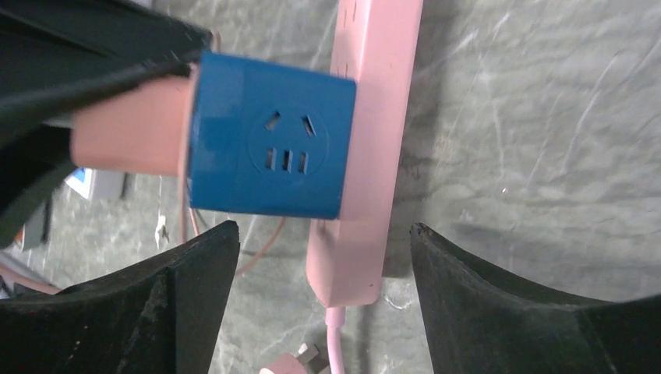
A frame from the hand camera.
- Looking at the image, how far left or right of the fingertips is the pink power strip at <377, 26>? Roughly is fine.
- Looks like 0.02 m to the right.
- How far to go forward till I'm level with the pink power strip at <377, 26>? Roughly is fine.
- 0.05 m from the fingertips.
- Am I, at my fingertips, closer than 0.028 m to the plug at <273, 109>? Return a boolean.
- false
